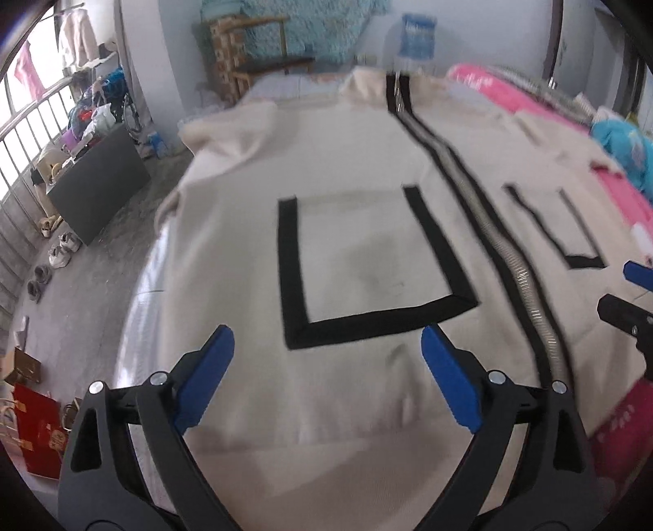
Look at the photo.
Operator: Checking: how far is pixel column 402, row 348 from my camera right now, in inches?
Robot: 4.6
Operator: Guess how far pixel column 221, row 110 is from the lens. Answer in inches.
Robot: 50.0
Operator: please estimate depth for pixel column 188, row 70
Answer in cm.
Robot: 111.8
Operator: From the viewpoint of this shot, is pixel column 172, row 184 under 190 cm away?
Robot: yes
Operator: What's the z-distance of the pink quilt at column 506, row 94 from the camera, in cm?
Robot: 38.6
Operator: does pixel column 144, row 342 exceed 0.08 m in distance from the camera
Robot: yes
